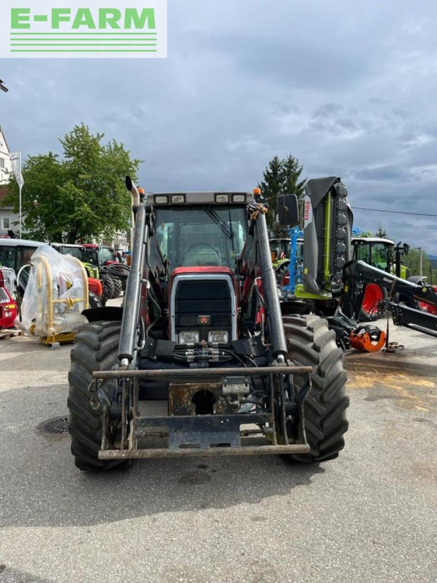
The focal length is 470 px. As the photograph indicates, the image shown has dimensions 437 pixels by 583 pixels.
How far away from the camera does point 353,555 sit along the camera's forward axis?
264 cm

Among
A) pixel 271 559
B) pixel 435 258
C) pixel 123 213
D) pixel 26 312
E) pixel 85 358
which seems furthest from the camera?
pixel 123 213

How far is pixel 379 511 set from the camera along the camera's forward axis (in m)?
3.11

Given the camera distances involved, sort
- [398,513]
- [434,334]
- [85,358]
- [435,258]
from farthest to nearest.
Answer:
[435,258], [434,334], [85,358], [398,513]

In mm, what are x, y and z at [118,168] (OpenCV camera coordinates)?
(-6418, -7874, 29859)

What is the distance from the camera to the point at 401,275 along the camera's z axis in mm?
13820

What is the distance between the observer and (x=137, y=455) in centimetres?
306

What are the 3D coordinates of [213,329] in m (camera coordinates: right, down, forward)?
(-0.05, 0.35, 4.26)

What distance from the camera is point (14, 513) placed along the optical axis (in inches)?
123

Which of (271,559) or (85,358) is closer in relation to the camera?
(271,559)

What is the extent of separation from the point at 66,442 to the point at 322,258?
18.0 feet

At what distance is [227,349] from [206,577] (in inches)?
70.8

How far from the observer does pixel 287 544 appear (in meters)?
2.73

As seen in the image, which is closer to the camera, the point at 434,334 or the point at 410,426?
the point at 410,426

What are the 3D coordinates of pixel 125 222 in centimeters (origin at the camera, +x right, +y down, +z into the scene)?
(-602, -446, 3022)

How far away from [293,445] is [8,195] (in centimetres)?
3368

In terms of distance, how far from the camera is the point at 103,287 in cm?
1667

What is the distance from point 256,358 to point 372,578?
1725 millimetres

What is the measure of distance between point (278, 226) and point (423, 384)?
11.1 ft

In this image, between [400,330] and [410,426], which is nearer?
[410,426]

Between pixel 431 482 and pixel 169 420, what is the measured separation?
6.68 ft

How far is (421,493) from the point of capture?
334 centimetres

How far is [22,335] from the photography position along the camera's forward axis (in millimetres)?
10773
